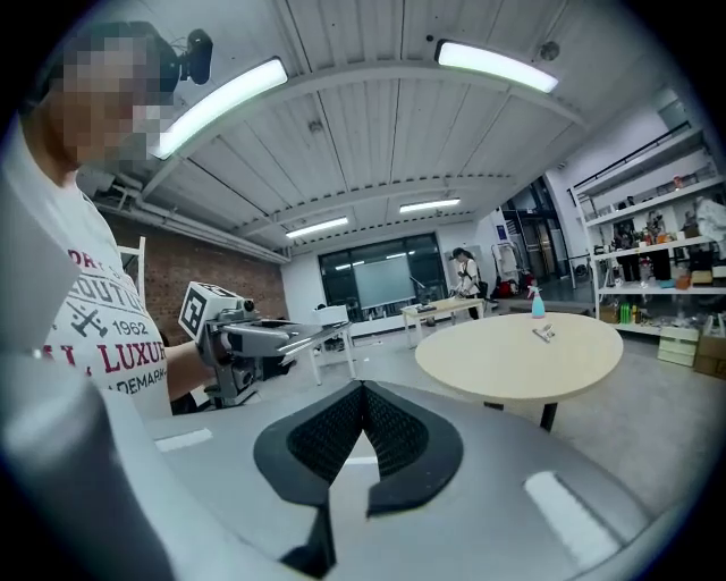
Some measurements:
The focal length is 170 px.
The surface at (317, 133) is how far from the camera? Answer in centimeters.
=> About 140.0 cm from the camera.
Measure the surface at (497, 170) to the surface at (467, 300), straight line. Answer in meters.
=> My estimate is 2.516 m.
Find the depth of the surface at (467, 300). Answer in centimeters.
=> 222.3 cm.
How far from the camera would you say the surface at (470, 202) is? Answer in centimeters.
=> Maybe 349.8 cm.
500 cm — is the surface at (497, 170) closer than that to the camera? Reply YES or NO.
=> YES
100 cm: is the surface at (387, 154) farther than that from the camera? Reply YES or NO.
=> YES
